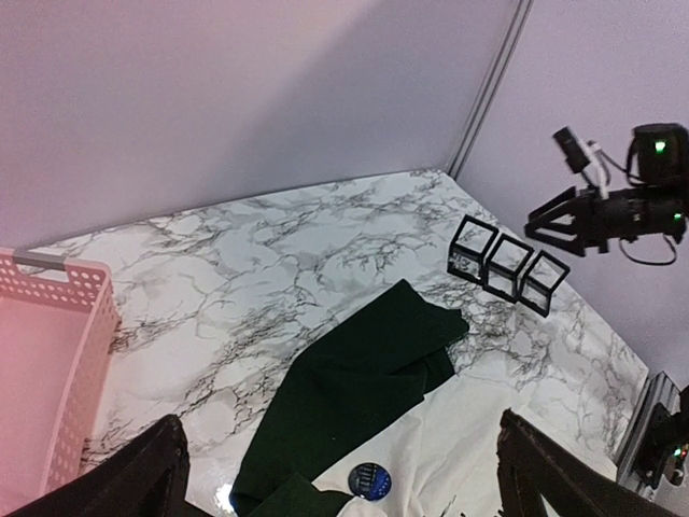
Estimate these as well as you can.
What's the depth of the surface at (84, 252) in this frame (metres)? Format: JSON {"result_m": 0.441}
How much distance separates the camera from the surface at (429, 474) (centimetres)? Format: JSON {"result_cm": 33.5}
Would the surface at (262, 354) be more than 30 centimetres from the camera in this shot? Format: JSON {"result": true}
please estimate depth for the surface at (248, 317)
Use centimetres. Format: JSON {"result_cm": 44.6}
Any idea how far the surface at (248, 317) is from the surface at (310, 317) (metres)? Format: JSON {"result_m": 0.081}
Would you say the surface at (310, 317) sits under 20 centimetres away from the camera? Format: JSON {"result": false}
